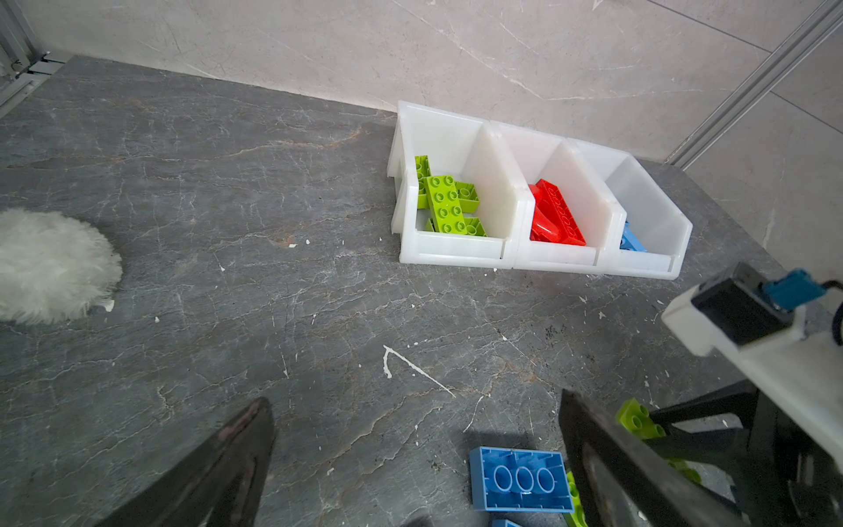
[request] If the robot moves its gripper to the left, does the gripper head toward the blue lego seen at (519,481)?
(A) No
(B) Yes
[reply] A
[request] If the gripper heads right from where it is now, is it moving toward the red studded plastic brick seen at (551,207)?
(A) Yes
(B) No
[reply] A
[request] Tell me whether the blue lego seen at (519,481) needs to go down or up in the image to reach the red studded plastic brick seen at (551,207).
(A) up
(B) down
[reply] A
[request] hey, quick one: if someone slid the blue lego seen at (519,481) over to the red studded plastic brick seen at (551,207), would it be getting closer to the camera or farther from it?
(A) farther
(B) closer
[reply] A
